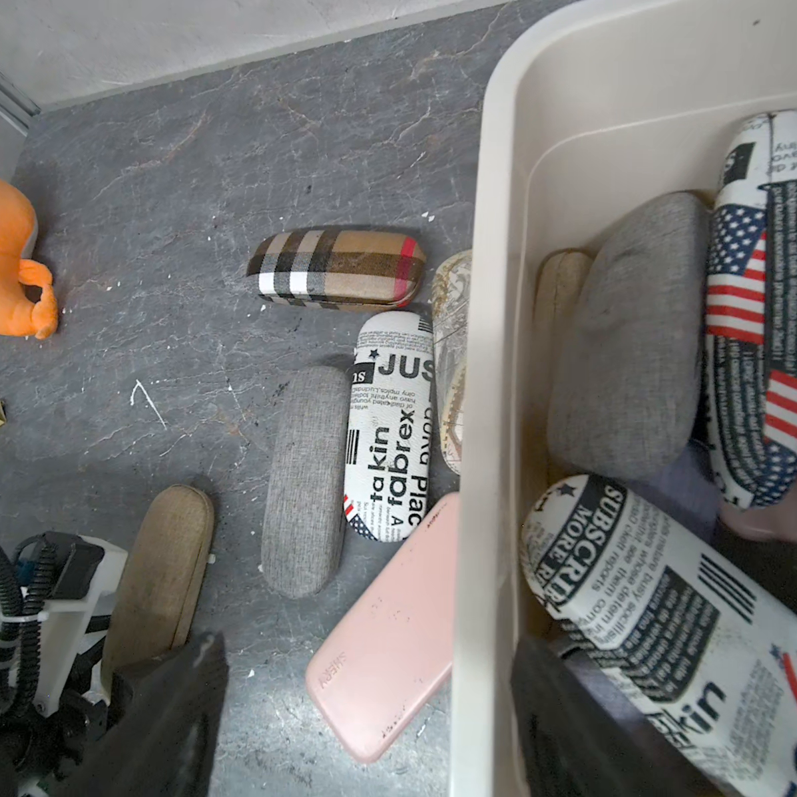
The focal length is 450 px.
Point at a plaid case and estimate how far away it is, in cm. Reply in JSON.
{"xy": [324, 267], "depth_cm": 36.6}
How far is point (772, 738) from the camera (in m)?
0.151
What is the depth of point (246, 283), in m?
0.440
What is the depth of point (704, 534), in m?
0.212
